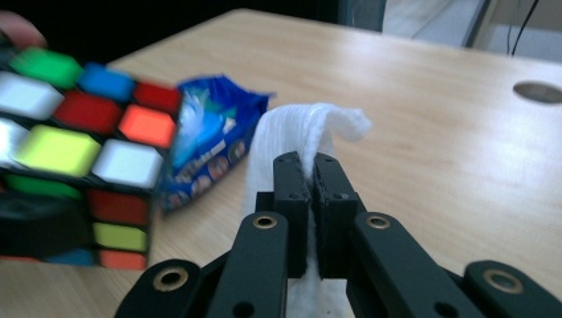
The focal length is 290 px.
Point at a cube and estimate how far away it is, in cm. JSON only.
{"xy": [73, 151], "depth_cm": 8.4}
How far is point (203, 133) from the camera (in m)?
0.258
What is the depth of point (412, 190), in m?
0.235
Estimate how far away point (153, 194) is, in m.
0.084
